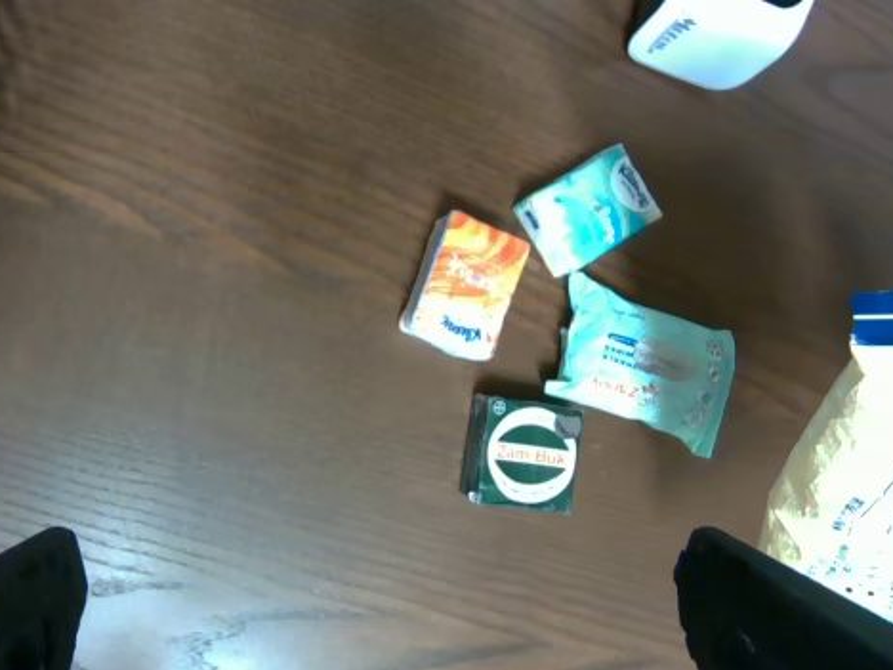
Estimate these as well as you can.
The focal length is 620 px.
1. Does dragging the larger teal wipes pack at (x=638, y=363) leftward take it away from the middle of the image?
no
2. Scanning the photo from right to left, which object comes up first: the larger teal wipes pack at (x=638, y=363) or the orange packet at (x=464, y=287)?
the larger teal wipes pack
